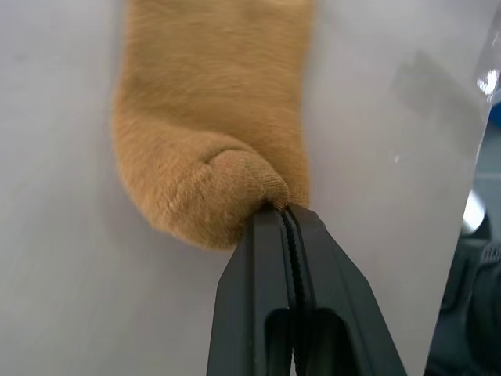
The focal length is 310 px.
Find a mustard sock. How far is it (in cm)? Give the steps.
Location: (211, 117)
Opposite edges: (113, 121), (300, 125)
Size in pixels = sqrt((300 - 113)^2 + (125 - 121)^2) = 187 px
True size: about 7.4 cm
Depth = focal length * true size / size in pixels = 310 * 7.4 / 187 = 12.3 cm
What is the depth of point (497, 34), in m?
0.25
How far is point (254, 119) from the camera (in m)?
0.12
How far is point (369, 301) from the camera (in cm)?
6.2
